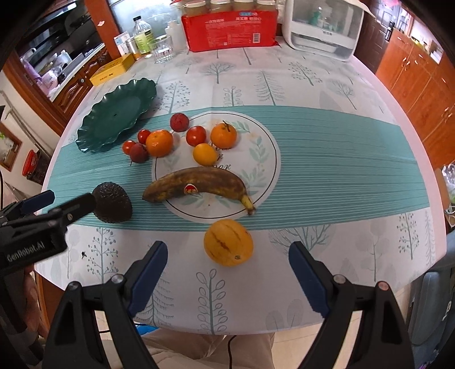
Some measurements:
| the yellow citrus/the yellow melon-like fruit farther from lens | the yellow citrus |
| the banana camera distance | 8.5 inches |
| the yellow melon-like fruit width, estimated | 2.1 inches |
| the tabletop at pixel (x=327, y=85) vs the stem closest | the stem |
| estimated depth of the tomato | 9.8 inches |
